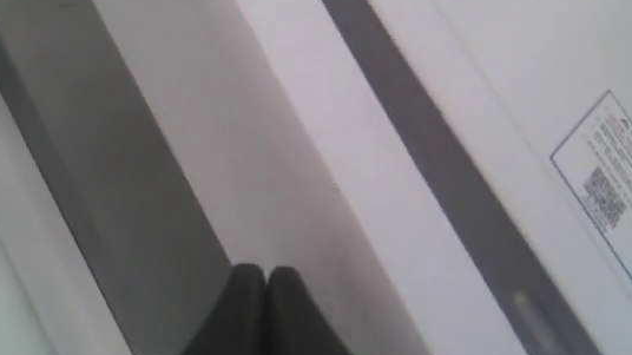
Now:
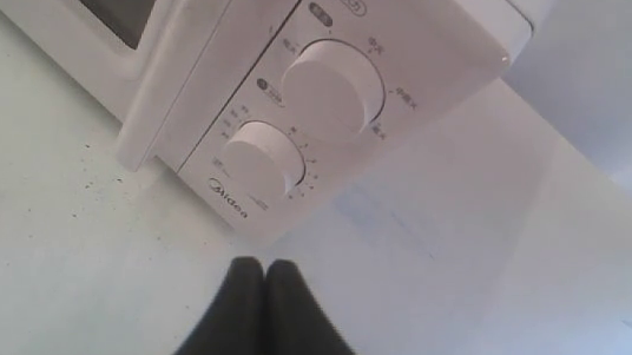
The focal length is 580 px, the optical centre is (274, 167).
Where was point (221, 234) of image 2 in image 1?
out of view
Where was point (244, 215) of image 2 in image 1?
out of view
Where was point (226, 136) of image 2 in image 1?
out of view
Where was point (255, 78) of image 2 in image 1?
out of view
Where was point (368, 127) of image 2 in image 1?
out of view
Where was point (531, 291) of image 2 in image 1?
out of view
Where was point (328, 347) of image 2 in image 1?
on the gripper
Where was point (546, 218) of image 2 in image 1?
out of view
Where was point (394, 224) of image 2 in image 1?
out of view
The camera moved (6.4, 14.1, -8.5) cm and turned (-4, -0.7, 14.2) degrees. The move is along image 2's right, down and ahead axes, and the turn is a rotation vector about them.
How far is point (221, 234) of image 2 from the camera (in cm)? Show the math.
Match in image 1: out of view, so can't triangulate
Depth by eye ≈ 43.2 cm
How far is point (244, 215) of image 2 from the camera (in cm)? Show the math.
Match in image 1: out of view, so can't triangulate
Depth by eye ≈ 39.2 cm
